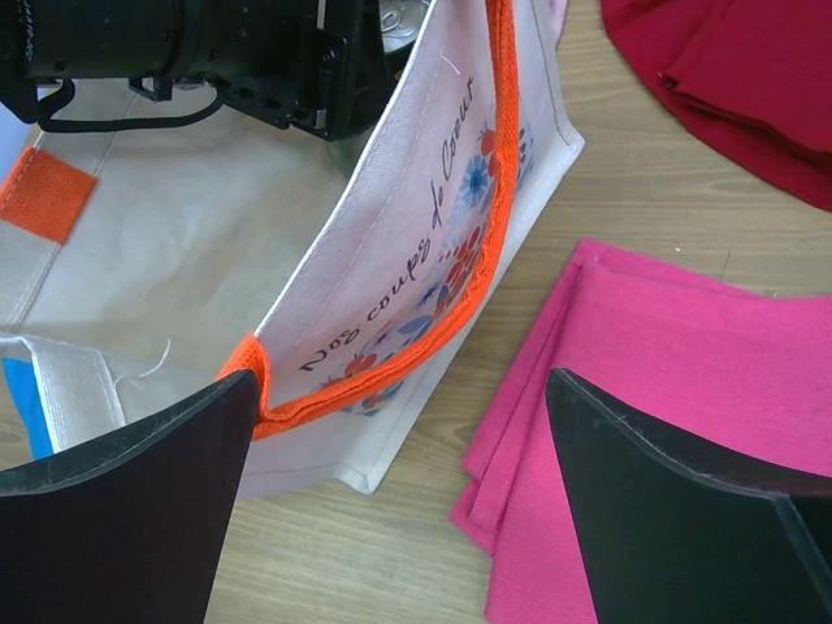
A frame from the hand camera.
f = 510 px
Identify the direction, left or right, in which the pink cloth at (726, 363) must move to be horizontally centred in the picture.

Left

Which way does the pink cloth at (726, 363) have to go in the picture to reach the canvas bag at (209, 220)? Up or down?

Up

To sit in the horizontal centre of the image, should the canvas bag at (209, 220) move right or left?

Right

